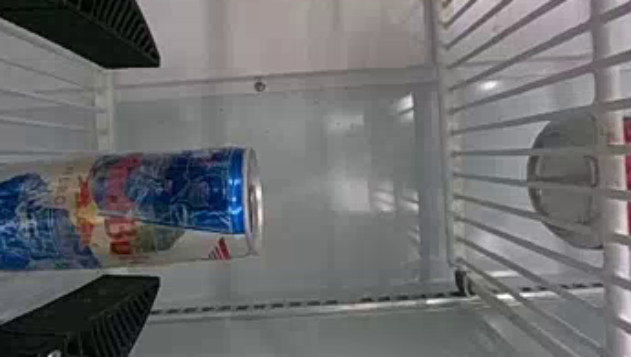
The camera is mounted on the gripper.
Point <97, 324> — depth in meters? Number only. 0.126
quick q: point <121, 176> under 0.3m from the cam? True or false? True.
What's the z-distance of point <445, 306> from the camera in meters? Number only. 0.305
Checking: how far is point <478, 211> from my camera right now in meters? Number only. 0.330
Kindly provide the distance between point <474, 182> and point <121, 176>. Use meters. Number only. 0.263
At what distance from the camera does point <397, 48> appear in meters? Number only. 0.326
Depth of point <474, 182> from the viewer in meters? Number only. 0.323
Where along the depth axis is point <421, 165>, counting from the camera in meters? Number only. 0.336
